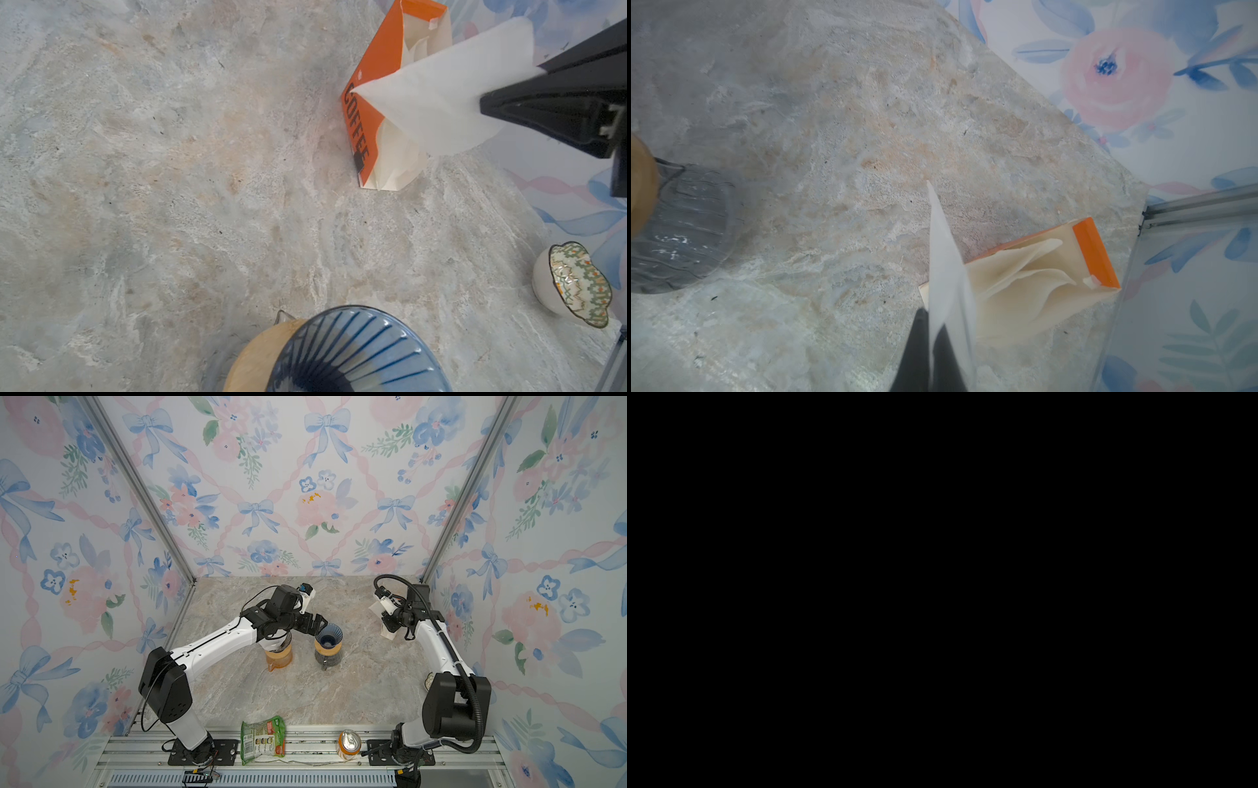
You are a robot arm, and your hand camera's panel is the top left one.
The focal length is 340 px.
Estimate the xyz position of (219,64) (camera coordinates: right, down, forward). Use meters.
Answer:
(-0.111, -0.139, 0.399)

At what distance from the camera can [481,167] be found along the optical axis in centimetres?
53.4

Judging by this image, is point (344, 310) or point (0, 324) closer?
point (344, 310)

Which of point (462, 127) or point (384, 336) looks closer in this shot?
point (384, 336)

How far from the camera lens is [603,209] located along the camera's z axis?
0.543 metres

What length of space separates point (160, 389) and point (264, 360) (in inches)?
4.74

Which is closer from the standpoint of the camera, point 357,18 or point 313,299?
point 313,299

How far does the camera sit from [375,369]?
17.9cm

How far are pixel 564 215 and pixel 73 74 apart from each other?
0.672 m

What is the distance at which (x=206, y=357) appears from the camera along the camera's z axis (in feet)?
0.863

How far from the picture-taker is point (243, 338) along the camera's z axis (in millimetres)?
283

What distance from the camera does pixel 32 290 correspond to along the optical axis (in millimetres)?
226

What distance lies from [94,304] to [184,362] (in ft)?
0.274

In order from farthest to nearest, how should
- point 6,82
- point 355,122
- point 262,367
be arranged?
point 355,122, point 6,82, point 262,367

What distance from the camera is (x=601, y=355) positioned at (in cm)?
47.9

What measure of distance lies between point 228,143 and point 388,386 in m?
0.267

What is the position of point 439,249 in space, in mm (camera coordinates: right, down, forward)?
(147, 63, 430)

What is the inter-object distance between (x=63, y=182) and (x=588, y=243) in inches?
27.10

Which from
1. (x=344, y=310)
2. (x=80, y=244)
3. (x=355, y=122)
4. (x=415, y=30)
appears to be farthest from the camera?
(x=355, y=122)

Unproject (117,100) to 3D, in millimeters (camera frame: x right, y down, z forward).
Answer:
(-193, -87, 323)

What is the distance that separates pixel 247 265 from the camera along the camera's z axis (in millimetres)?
313

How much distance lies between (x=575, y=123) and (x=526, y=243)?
29.9cm

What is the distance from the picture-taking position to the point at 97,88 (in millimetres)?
320
